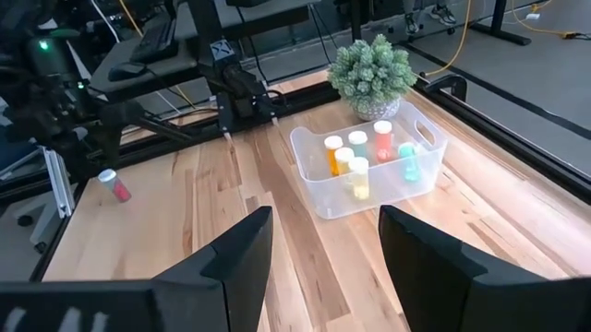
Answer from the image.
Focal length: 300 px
range to pixel x=483, y=185 (cm): 41
pixel x=73, y=116 depth from viewpoint (cm): 43
less depth (pixel x=461, y=260 vs pixel x=399, y=171): pixel x=461, y=260
pixel x=405, y=124 or pixel x=309, y=37 farther away: pixel x=309, y=37
camera range to pixel x=325, y=246 (cm): 38
spatial distance pixel x=399, y=171 to pixel x=483, y=185 (cm): 13
